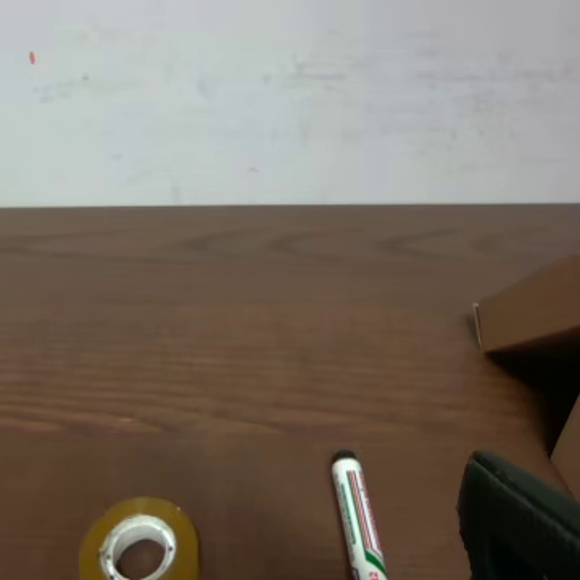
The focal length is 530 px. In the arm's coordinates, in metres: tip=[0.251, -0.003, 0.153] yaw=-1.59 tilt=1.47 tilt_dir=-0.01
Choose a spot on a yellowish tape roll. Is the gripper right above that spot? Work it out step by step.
Yellowish tape roll: at (144, 543)
Where the gripper would land: below the picture
Offset right in the picture ~ -0.038 m
Offset up in the picture ~ 0.090 m
Picture right, in the arm's axes = (cos(yaw), sin(yaw)) = (cos(-1.59), sin(-1.59)) = (-0.019, -1.000)
Picture up, in the arm's axes = (-sin(yaw), cos(yaw)) = (1.000, -0.019)
Move = offset right * picture right + offset up * picture up = -0.038 * (-0.019, -1.000) + 0.090 * (1.000, -0.019) = (0.091, 0.036) m
New position = tip + move = (0.251, -0.003) + (0.091, 0.036) = (0.342, 0.033) m
Distance to move = sqrt(0.091**2 + 0.036**2) = 0.098 m
Lined up (within 0.02 m)? 0.098 >= 0.02, so no
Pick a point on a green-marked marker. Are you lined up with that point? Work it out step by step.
Green-marked marker: at (355, 516)
Where the gripper would land: below the picture
Offset right in the picture ~ 0.066 m
Offset up in the picture ~ 0.096 m
Picture right, in the arm's axes = (cos(yaw), sin(yaw)) = (cos(-1.59), sin(-1.59)) = (-0.019, -1.000)
Picture up, in the arm's axes = (-sin(yaw), cos(yaw)) = (1.000, -0.019)
Move = offset right * picture right + offset up * picture up = 0.066 * (-0.019, -1.000) + 0.096 * (1.000, -0.019) = (0.095, -0.068) m
New position = tip + move = (0.251, -0.003) + (0.095, -0.068) = (0.346, -0.071) m
Distance to move = sqrt(0.095**2 + (-0.068)**2) = 0.117 m
Lined up (within 0.02 m)? 0.117 >= 0.02, so no
